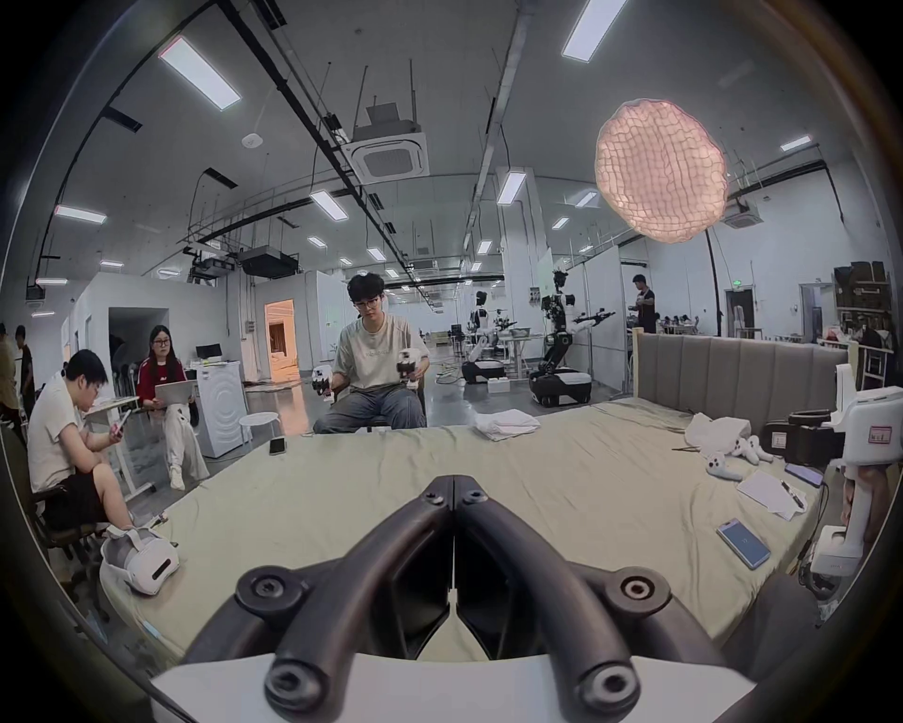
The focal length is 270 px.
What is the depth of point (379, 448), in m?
1.014
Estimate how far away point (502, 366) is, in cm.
432.1
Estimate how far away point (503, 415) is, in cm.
114.4
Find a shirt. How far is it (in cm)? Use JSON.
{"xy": [365, 355], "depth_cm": 151.0}
